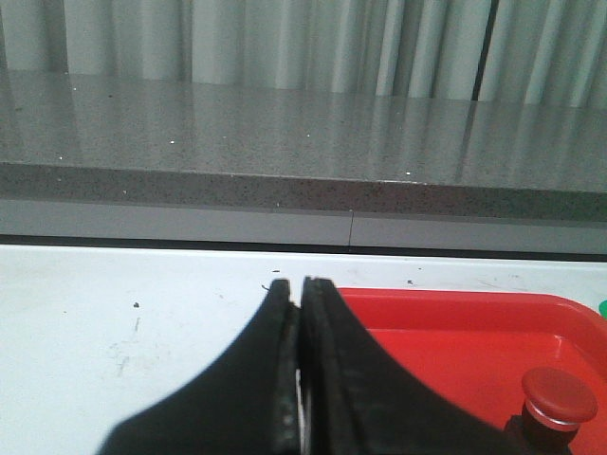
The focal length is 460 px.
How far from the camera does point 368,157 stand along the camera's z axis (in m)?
0.608

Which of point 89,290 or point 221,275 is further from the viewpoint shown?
point 221,275

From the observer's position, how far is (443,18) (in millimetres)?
1075

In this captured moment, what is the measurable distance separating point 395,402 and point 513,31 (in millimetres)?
1219

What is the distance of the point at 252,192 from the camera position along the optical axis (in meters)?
0.520

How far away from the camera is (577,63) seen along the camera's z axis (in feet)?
3.729

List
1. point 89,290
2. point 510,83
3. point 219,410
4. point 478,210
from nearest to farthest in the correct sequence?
point 219,410
point 89,290
point 478,210
point 510,83

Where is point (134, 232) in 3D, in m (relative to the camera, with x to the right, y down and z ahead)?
(-0.197, 0.030, 0.542)

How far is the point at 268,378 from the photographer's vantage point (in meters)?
0.073

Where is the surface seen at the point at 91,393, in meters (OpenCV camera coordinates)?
(-0.153, 0.135, 0.337)

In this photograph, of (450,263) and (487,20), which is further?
(487,20)

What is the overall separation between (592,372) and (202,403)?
42.3 centimetres

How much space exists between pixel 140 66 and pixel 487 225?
2.773 feet

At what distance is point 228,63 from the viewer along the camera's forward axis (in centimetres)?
107.9

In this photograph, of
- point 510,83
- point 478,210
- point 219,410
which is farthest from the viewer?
point 510,83

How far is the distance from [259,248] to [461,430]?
50.4cm

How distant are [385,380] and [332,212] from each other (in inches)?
18.40

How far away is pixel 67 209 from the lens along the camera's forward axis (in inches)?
20.59

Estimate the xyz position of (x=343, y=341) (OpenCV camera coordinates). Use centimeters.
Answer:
(0.7, 2.5, 8.6)

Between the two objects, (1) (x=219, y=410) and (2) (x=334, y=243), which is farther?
(2) (x=334, y=243)

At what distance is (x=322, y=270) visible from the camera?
0.520 metres

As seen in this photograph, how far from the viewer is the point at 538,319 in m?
0.432

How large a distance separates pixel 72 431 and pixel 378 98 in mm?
917
